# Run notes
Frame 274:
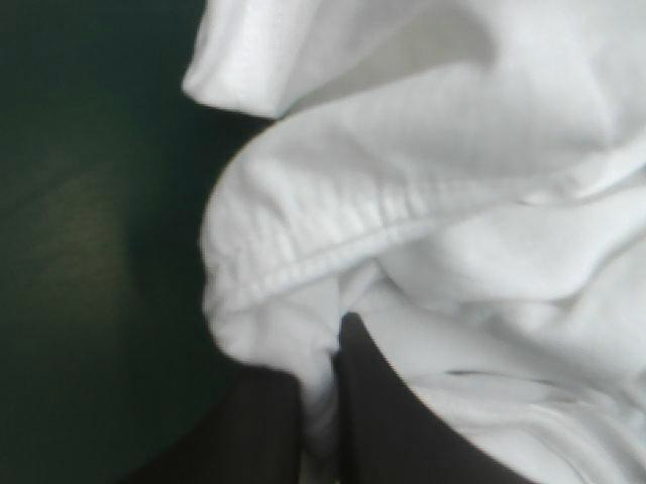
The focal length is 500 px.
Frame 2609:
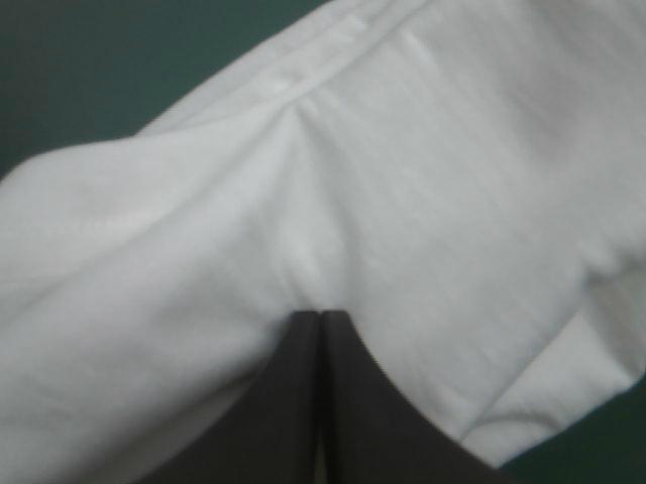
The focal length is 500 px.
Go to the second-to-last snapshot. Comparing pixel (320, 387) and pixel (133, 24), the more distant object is pixel (133, 24).
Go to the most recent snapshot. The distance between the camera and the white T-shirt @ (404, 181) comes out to 5.2 inches.
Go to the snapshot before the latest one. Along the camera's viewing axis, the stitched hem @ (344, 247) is 4.1 inches out.
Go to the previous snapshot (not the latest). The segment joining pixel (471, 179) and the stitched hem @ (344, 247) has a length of 1.3 inches.
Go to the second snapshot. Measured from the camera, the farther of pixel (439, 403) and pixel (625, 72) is pixel (625, 72).
